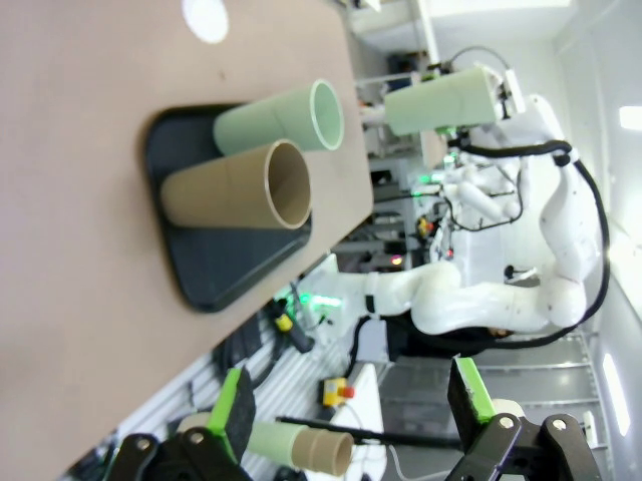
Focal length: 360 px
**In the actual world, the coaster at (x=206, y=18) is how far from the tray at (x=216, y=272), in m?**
0.366 m

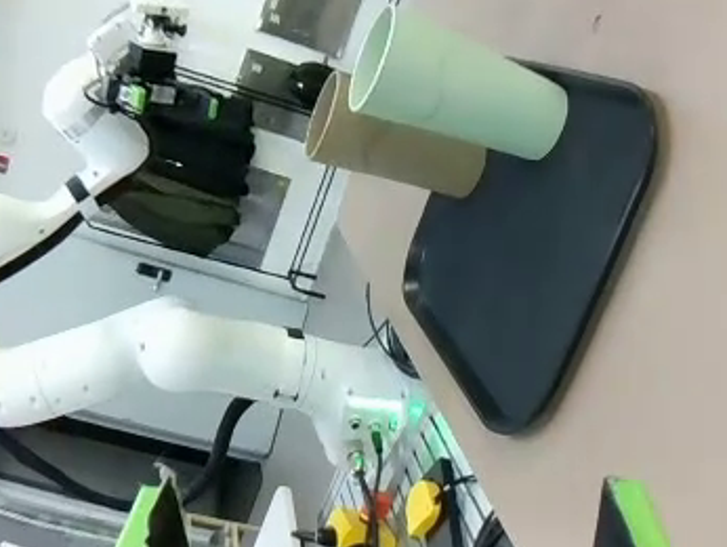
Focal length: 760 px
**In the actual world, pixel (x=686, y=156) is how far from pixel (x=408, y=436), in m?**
0.679 m

